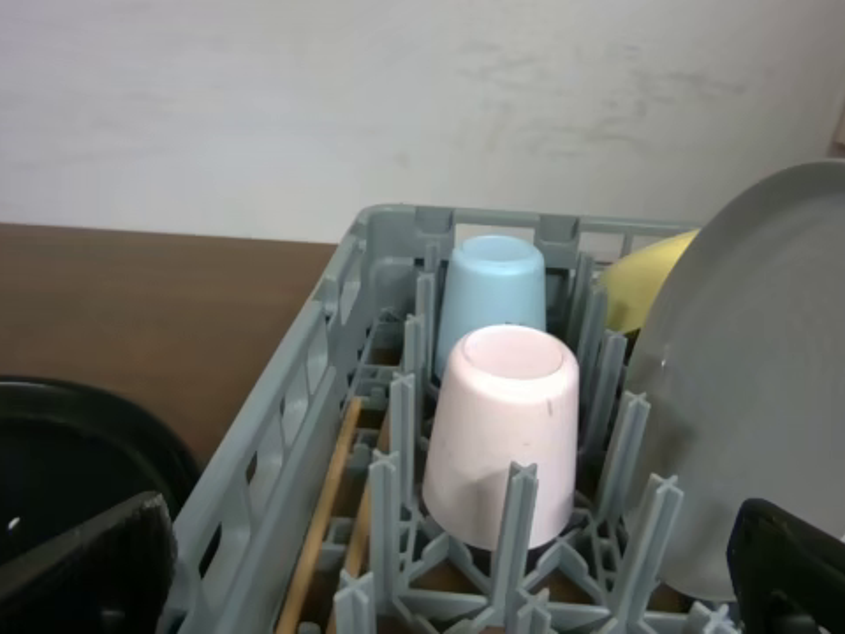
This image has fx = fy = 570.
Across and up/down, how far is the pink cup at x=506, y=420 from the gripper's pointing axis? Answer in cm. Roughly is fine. 2 to the right / 6 down
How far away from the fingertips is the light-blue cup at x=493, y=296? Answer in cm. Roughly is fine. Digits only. 24
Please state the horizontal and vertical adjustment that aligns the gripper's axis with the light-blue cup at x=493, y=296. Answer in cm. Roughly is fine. 3 to the right / 6 down
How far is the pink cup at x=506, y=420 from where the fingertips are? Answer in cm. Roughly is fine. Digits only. 14
